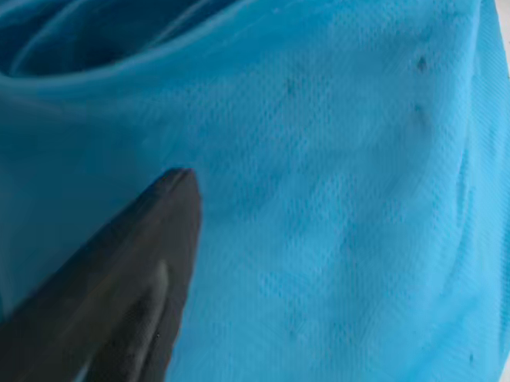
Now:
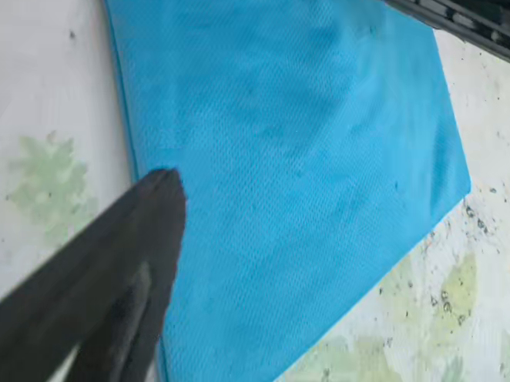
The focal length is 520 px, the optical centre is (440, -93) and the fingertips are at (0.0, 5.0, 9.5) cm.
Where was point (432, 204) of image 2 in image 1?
[501, 337]
